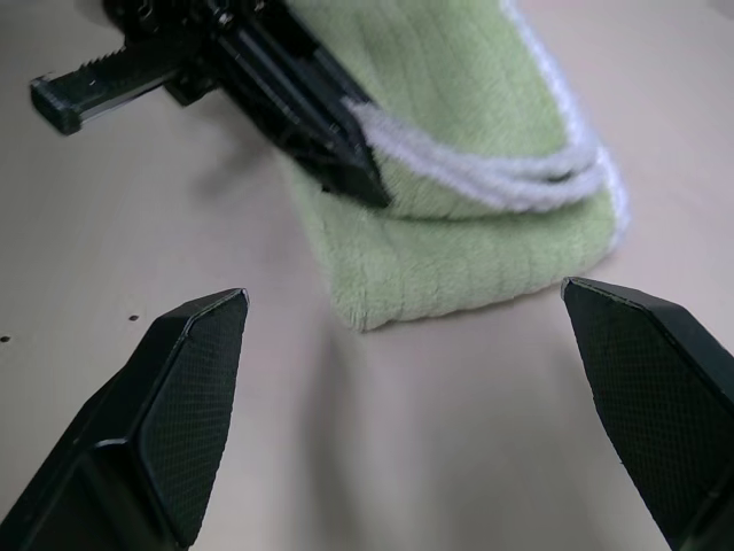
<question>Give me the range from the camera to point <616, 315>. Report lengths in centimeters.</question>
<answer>8.3 centimeters</answer>
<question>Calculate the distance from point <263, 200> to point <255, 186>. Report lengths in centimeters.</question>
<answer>0.9 centimeters</answer>
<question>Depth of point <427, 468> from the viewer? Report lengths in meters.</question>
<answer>0.133 meters</answer>
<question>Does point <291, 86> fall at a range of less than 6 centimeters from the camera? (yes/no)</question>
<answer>No</answer>
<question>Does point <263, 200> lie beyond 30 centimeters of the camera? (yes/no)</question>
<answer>No</answer>
